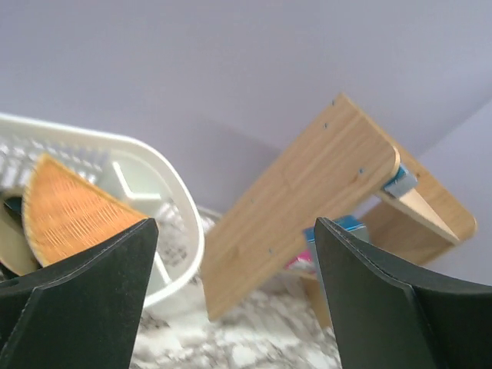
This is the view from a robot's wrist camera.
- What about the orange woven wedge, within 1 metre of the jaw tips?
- Yep.
